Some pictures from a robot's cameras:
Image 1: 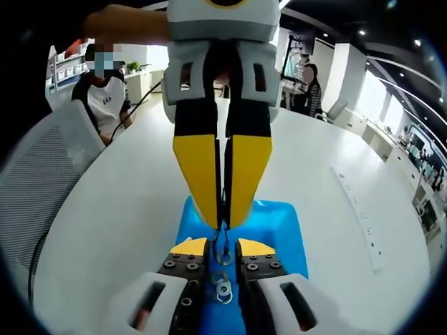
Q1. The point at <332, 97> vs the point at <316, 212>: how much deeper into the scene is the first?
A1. 269.6 cm

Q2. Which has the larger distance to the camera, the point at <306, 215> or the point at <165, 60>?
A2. The point at <165, 60>

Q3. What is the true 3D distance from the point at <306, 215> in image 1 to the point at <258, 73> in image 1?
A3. 21.9 cm

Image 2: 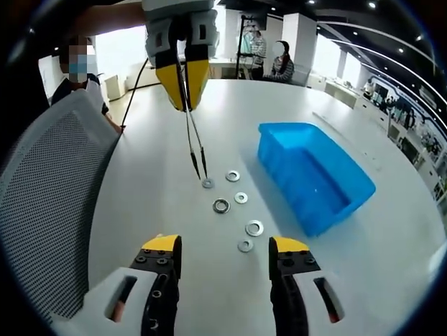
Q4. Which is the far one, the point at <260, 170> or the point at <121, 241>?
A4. The point at <260, 170>

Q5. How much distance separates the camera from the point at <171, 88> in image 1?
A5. 7.7 cm

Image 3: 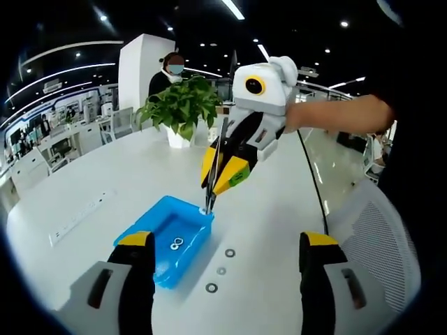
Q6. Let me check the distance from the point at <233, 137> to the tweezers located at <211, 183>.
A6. 6.7 cm

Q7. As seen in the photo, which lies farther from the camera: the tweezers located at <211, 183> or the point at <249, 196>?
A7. The point at <249, 196>

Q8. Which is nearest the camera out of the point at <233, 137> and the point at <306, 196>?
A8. The point at <233, 137>

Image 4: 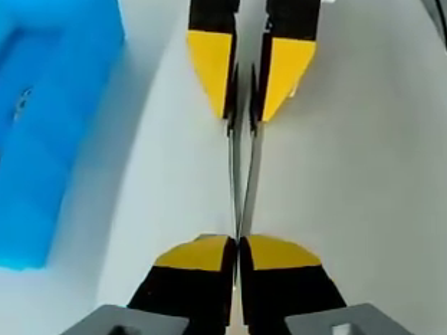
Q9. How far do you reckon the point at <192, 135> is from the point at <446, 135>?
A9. 16.0 cm

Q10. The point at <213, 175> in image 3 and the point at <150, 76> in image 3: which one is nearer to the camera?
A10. The point at <213, 175> in image 3

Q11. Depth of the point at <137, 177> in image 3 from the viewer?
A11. 44.6 cm

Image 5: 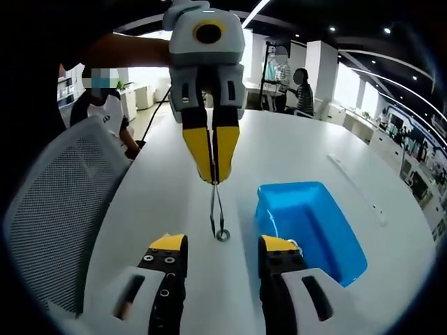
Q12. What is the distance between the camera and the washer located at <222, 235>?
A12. 19.0 cm

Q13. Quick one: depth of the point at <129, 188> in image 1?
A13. 21.2 cm

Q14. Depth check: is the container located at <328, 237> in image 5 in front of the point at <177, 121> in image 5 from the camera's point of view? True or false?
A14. False

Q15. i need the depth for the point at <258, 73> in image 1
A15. 8.2 cm

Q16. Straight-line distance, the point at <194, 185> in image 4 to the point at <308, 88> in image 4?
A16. 8.8 cm

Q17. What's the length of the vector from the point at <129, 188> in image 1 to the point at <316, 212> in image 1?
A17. 31.5 cm

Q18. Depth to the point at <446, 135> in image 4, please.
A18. 15.9 cm

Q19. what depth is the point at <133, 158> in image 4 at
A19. 14.8 cm

